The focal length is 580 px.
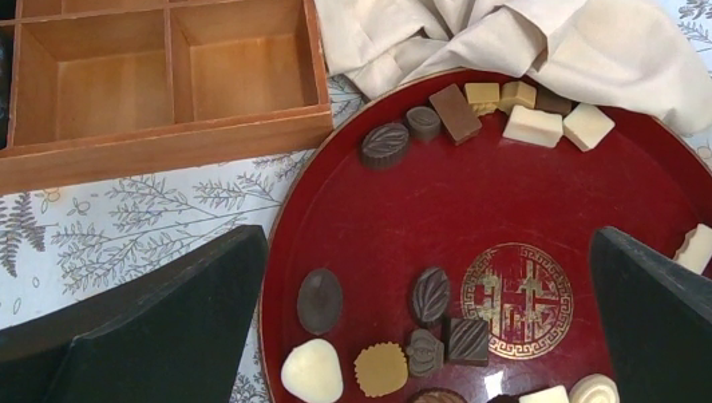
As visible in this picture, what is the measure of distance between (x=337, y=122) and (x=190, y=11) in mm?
113

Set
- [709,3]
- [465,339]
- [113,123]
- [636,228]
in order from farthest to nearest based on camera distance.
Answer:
[709,3], [113,123], [636,228], [465,339]

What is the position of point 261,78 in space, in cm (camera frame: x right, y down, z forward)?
(-6.2, -8.3, 39.4)

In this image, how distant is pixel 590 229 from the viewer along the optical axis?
356 mm

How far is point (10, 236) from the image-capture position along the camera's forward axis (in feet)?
1.208

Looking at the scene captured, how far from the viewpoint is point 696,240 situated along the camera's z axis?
335 millimetres

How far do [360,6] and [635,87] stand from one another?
18.7 cm

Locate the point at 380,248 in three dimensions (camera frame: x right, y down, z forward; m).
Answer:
(0.016, 0.028, 0.355)

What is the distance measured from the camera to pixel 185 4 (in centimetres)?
36.3

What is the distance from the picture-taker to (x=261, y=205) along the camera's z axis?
1.217 feet

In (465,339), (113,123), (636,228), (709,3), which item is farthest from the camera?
(709,3)

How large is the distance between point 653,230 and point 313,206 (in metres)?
0.219

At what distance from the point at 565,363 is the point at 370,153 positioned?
0.566 feet

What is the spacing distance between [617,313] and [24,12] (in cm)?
37.5

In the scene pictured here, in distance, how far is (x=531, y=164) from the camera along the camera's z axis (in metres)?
0.370

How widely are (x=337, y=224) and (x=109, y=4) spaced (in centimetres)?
22.6

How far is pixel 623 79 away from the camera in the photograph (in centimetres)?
34.6

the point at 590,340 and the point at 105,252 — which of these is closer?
the point at 590,340

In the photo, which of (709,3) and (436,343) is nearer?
(436,343)

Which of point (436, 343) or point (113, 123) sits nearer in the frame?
point (436, 343)

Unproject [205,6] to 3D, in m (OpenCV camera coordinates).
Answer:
(-0.092, -0.121, 0.364)

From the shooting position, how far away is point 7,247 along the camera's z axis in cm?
36.6

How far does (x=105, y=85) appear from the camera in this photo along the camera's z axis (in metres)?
0.395
